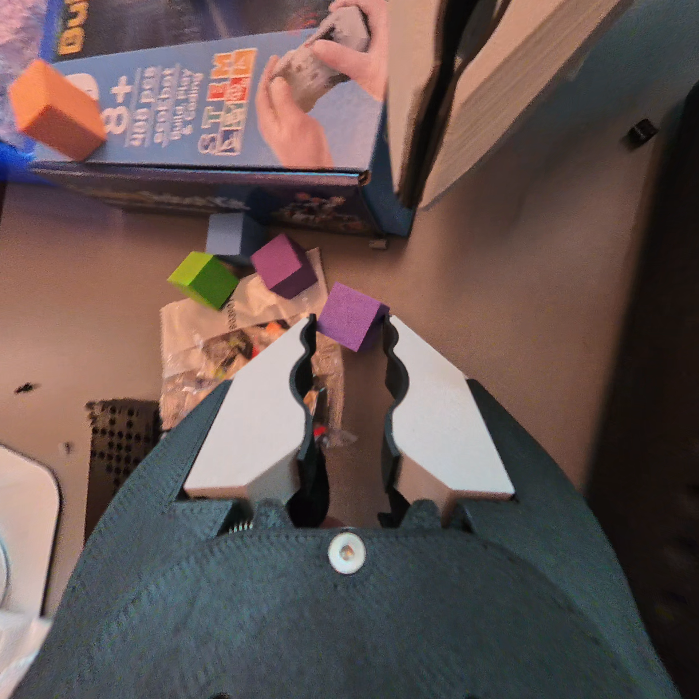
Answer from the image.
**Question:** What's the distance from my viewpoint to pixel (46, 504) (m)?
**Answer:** 0.250

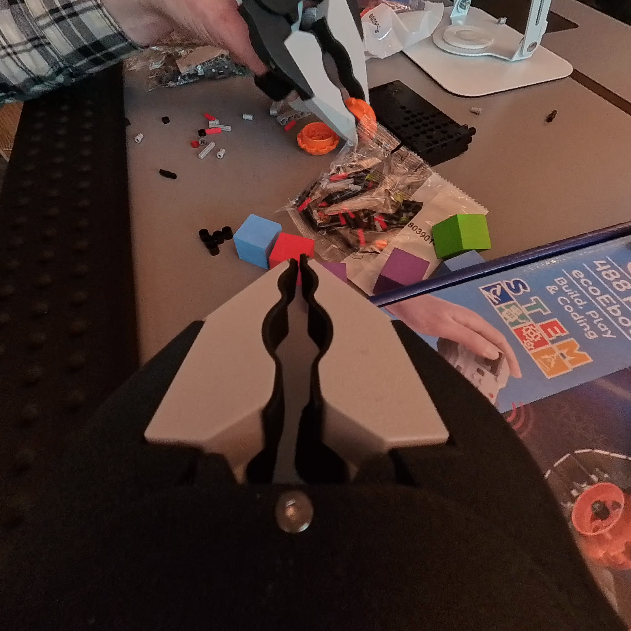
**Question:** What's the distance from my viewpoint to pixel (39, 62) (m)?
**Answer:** 0.245

